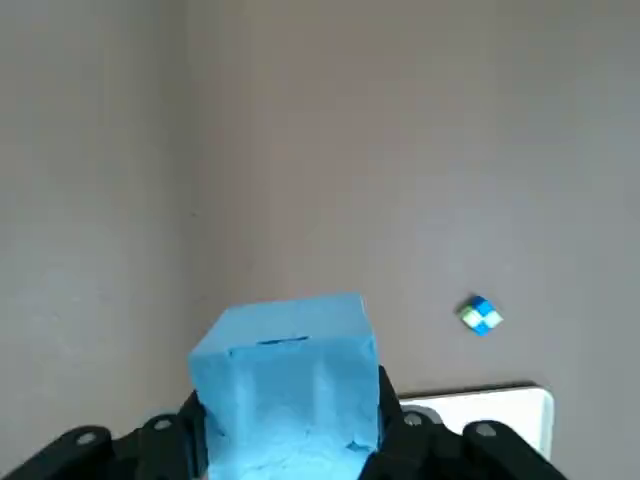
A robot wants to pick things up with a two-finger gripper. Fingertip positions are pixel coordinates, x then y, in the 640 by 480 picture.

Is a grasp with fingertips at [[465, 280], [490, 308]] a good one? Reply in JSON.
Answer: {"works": false, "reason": "finger_hits_object"}

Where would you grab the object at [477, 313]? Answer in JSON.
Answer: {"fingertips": [[462, 329], [495, 299]]}

